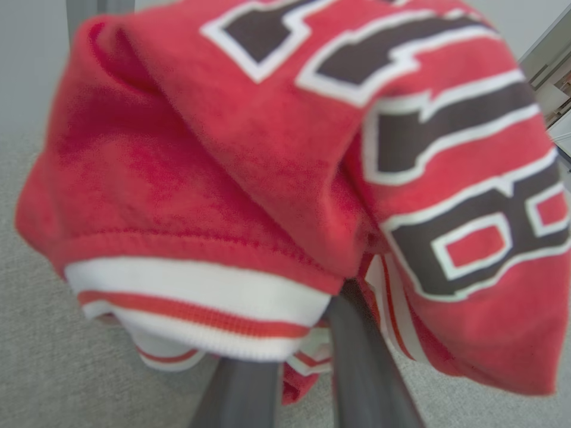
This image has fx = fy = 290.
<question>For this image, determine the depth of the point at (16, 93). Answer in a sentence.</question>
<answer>The range from the camera to the point at (16, 93) is 42.0 cm.</answer>
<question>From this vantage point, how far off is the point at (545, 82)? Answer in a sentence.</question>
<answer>Looking through the camera, the point at (545, 82) is about 317.1 cm away.</answer>
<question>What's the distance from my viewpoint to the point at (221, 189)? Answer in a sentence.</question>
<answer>The estimated depth of the point at (221, 189) from the camera is 6.4 cm.</answer>
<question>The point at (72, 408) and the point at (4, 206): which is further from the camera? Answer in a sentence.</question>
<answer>Of the point at (72, 408) and the point at (4, 206), the one farther from the camera is the point at (4, 206).</answer>
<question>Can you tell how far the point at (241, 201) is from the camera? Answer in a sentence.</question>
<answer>The point at (241, 201) lies at roughly 6.4 cm from the camera.</answer>
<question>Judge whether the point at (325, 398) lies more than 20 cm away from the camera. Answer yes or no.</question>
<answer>No</answer>
